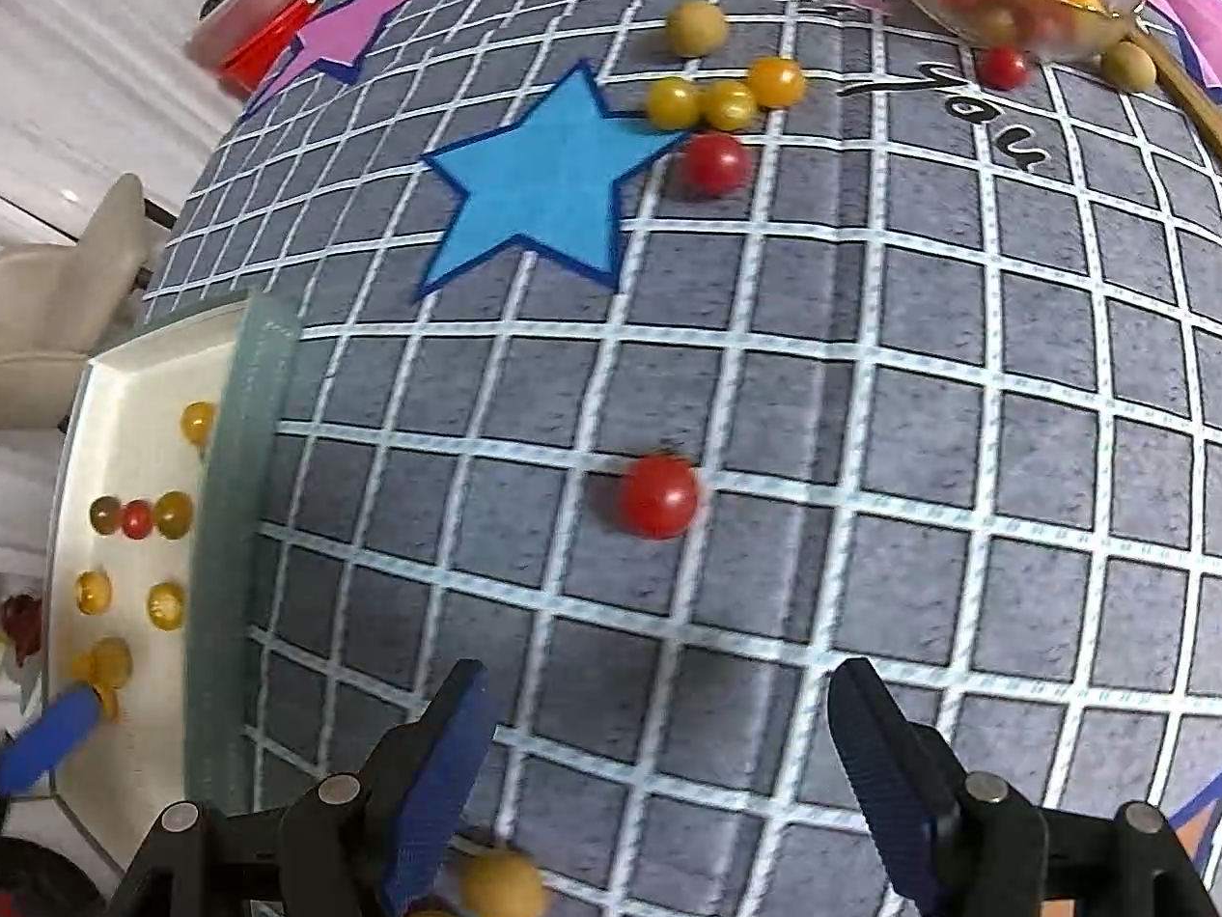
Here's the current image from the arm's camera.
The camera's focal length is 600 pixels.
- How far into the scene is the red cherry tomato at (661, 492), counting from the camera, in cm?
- approx. 15.4 centimetres
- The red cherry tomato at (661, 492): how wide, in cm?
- approx. 2.0 centimetres
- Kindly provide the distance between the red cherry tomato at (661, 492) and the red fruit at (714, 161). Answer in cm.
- approx. 11.1 centimetres
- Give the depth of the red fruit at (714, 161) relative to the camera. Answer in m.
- approx. 0.167 metres
